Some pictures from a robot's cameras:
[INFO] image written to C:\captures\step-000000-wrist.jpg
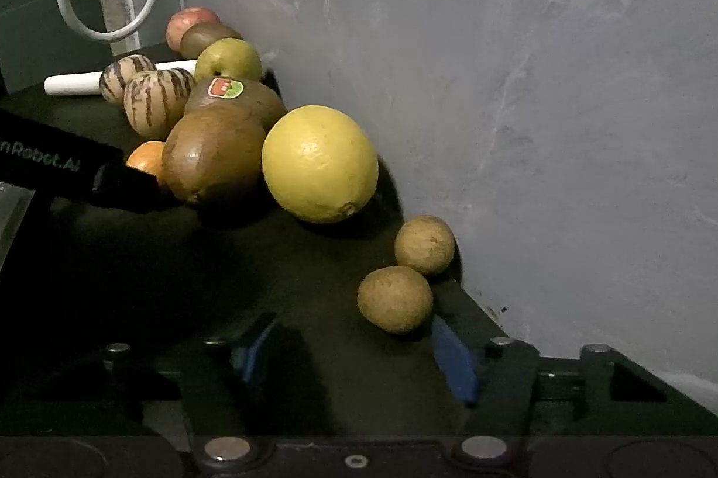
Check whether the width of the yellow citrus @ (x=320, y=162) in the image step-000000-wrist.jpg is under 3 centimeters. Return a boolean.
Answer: false
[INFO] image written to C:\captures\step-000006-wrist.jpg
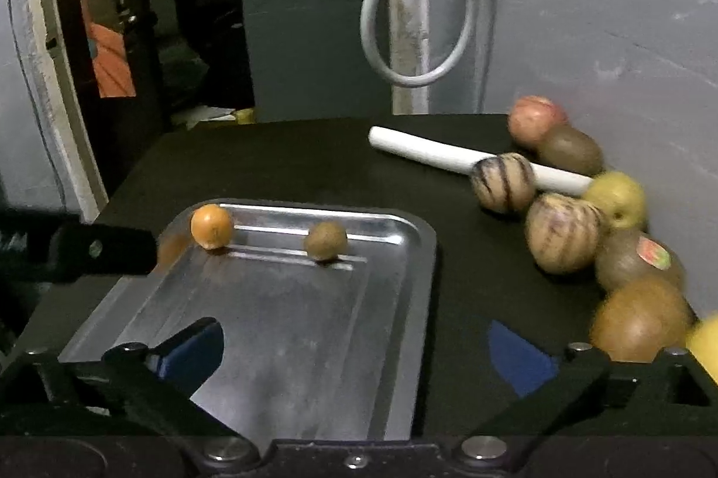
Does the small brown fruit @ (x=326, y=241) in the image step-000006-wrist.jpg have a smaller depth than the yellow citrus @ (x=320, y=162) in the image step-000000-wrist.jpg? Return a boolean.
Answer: false
